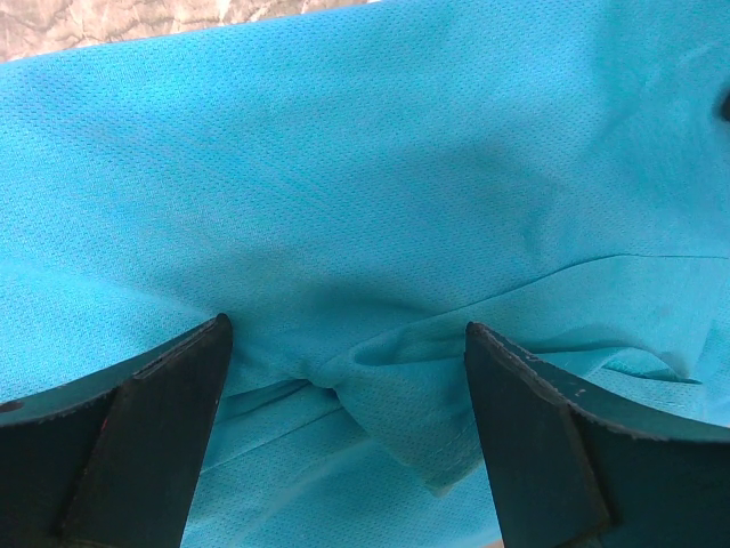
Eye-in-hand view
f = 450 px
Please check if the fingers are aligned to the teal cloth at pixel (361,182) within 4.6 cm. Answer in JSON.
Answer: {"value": true}
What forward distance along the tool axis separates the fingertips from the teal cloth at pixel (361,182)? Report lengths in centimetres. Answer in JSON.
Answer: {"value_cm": 4.0}
